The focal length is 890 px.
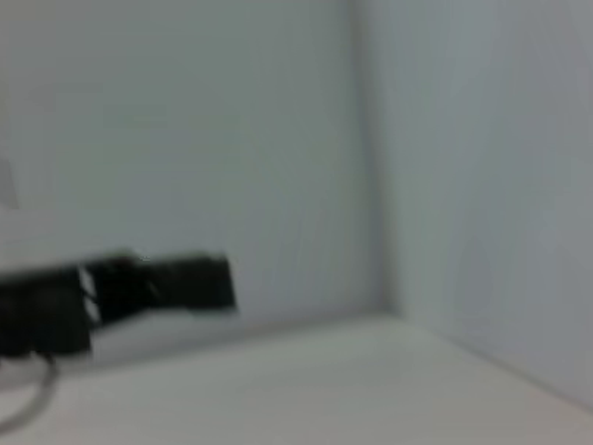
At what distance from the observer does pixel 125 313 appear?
42.8cm

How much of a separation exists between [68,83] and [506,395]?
443 mm

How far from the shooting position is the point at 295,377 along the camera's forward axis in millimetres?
773

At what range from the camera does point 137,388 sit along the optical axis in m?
0.770

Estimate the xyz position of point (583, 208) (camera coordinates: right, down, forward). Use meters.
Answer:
(0.201, -0.010, 0.641)

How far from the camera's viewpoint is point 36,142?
2.480 feet

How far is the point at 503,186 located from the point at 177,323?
0.329m

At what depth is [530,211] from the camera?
2.266 feet

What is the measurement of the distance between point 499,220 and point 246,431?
0.260 meters

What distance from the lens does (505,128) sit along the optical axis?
69.5 centimetres

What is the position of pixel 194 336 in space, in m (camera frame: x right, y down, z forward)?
(-0.097, 0.109, 0.853)

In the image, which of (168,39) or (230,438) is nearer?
(230,438)

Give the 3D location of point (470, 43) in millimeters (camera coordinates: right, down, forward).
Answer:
(137, -142, 709)

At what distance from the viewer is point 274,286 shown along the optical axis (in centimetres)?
87.2

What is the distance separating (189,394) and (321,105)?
0.298 metres

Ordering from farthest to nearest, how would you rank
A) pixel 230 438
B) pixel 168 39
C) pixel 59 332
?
pixel 168 39 → pixel 230 438 → pixel 59 332

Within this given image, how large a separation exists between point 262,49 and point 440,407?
35.4 cm

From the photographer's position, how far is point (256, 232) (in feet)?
2.801

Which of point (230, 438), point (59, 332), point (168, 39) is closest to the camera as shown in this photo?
point (59, 332)

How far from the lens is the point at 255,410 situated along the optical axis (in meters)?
0.713

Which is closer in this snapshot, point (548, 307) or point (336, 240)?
point (548, 307)

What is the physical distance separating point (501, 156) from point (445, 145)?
0.074 m

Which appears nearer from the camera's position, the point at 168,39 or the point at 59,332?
the point at 59,332
